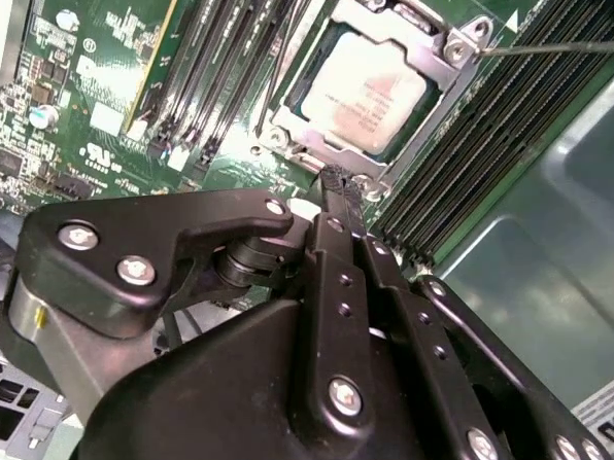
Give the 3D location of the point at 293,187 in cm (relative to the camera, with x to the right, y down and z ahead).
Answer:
(-0.7, -2.1, 20.5)

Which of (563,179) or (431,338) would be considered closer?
(431,338)

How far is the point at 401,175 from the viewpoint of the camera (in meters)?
0.200

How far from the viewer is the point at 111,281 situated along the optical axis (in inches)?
2.56

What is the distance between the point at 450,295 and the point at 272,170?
0.364 ft

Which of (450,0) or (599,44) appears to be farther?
(450,0)

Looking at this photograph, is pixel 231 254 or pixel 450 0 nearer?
pixel 231 254

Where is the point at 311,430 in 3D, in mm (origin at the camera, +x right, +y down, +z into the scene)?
(1, 29, 59)

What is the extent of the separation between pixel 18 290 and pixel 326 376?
0.183 feet

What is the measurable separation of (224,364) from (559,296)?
144mm

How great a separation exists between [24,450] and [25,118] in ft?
0.512

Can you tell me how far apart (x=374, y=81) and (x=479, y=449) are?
144 mm

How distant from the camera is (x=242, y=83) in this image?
176mm

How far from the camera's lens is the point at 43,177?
7.87 inches

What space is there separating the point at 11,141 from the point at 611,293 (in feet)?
0.848

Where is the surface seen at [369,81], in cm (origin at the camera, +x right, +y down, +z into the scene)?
(2.6, -6.2, 17.1)

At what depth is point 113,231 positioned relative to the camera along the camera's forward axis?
7.5 centimetres

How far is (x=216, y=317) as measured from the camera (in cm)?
26.3

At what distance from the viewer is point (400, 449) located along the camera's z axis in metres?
0.068

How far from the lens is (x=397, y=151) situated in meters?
0.193

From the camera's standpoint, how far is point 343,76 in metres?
0.170

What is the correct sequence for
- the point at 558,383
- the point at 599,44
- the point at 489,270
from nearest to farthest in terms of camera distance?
the point at 599,44 < the point at 558,383 < the point at 489,270

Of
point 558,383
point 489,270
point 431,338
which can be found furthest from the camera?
point 489,270
